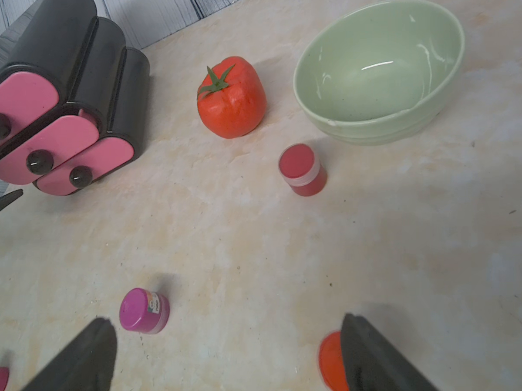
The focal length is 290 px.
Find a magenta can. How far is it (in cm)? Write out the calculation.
Position in the image: (144, 312)
Edges: (120, 306), (168, 315)
Size in the image = √((168 - 120)² + (315 - 306)²) = 49 px
True size ≈ 4.3 cm
Distance from the camera = focal length × true size / size in the image = 290 × 4.3 / 49 = 25.4 cm
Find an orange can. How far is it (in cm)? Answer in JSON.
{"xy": [330, 366], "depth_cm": 16.4}
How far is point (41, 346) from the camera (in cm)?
34.5
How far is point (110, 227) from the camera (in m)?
0.380
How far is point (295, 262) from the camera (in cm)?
23.5
